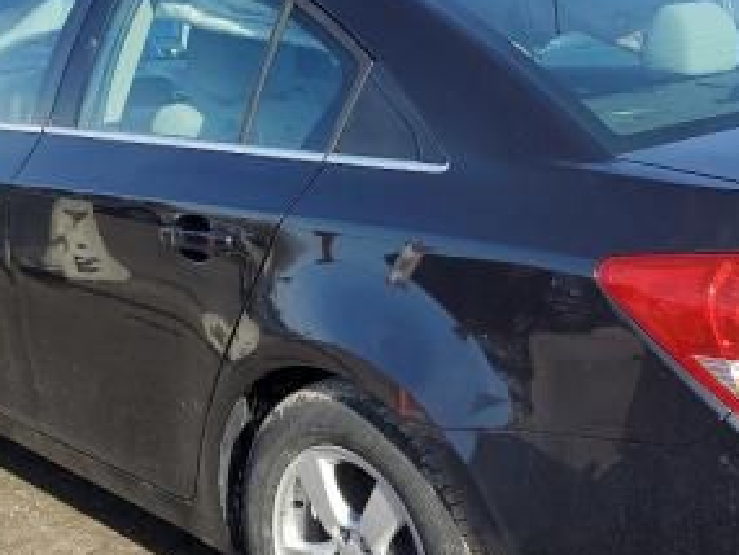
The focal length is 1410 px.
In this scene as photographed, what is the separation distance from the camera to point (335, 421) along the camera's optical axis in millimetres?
2781

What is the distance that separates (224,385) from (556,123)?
0.96 m

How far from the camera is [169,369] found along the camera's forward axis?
3.22 meters

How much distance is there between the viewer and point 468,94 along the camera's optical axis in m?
2.69

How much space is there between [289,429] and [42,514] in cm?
149

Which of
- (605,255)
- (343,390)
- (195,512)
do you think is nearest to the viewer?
(605,255)

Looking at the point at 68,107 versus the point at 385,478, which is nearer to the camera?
the point at 385,478

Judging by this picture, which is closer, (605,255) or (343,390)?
(605,255)

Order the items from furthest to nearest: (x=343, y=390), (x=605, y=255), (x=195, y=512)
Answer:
(x=195, y=512)
(x=343, y=390)
(x=605, y=255)

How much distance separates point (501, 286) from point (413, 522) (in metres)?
0.52

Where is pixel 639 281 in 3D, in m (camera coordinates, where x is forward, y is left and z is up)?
(2.30, -0.44, -0.01)

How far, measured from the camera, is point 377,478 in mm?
2757

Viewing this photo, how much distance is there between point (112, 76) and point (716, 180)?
5.67 feet

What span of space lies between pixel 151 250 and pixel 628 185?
1229 millimetres

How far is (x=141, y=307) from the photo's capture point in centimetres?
326

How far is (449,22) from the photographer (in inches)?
112

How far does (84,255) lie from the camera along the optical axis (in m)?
3.40

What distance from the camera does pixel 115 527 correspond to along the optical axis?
4010 mm

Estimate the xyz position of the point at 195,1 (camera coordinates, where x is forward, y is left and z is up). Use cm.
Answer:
(341, 41, 65)

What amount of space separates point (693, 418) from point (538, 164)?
0.55m

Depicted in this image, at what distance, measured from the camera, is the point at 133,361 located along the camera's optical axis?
333 cm

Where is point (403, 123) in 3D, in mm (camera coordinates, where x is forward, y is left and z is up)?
(2774, -67, 301)

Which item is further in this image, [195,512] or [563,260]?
[195,512]
